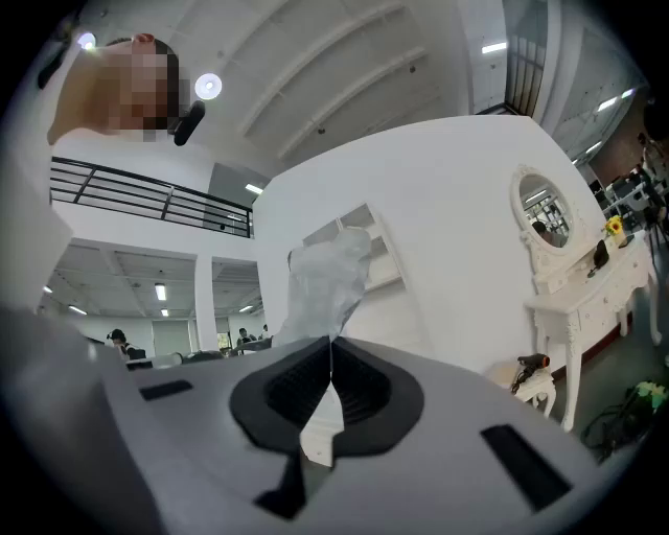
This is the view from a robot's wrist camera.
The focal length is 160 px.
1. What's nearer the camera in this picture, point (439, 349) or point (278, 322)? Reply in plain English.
Should be point (439, 349).
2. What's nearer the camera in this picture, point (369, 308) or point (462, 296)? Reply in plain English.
Should be point (462, 296).
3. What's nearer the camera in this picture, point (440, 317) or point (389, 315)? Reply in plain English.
Should be point (440, 317).
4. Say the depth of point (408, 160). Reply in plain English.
I'd estimate 122 cm.
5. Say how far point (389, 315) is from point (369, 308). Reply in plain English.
That's roughly 18 cm.
